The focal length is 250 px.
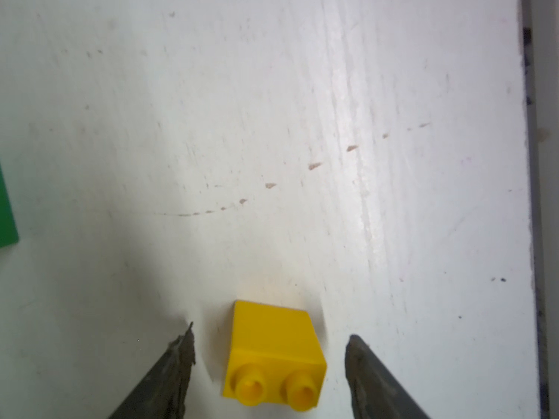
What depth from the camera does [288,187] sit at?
0.099m

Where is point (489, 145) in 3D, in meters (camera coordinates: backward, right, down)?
(-0.106, 0.086, -0.025)

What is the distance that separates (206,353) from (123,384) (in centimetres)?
3.7

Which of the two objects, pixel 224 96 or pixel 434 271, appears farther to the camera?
pixel 434 271

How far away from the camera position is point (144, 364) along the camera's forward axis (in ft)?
0.346

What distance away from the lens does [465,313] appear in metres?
0.119

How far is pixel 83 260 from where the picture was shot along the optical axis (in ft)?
0.312

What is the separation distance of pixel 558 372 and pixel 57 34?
0.842 ft

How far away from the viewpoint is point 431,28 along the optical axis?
9.5 centimetres

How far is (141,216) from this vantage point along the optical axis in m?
0.095

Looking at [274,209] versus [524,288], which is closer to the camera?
[274,209]

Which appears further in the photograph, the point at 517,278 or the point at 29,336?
the point at 517,278

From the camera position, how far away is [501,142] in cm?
10.7

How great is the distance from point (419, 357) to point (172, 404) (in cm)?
10.8

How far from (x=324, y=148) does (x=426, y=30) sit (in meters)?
0.055

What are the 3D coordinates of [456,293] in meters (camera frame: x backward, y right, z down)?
(-0.117, 0.080, 0.035)

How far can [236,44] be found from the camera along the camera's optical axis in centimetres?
8.8

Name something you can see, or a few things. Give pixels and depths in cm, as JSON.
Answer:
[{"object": "tipped small yellow brick", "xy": [275, 354], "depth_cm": 7.9}]
